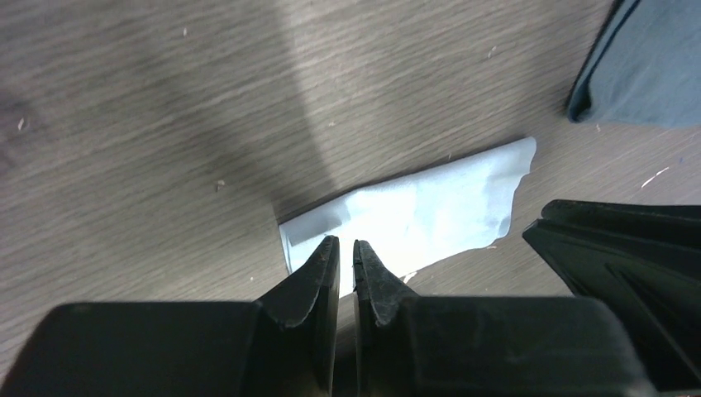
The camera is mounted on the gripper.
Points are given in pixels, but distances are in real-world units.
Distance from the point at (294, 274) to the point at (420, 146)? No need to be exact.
84 millimetres

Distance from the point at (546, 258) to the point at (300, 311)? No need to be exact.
141 millimetres

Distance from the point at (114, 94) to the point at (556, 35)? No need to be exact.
169 millimetres

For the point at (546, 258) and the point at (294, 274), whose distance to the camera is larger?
the point at (546, 258)

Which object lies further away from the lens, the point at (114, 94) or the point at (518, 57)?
the point at (518, 57)

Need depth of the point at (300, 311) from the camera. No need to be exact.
74 millimetres

